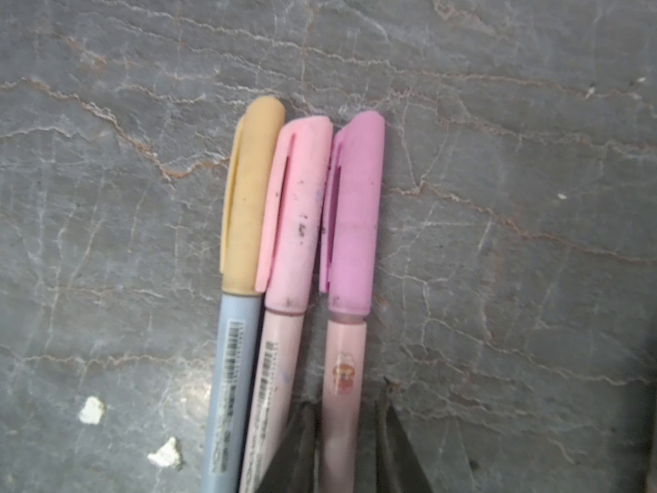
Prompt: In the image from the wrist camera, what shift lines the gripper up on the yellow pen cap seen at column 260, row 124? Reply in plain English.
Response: In the wrist camera view, aligning the jaws with the yellow pen cap takes a move of 1.0 inches left and 3.0 inches up.

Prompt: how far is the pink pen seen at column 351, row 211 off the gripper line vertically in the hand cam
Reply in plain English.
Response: The up/down offset of the pink pen seen at column 351, row 211 from the tool axis, in the end effector's frame, is 2.2 inches up.

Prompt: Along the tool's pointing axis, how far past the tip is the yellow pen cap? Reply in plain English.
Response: Depth-wise, along the approach, the yellow pen cap lies in front of the fingers by 1.5 inches.

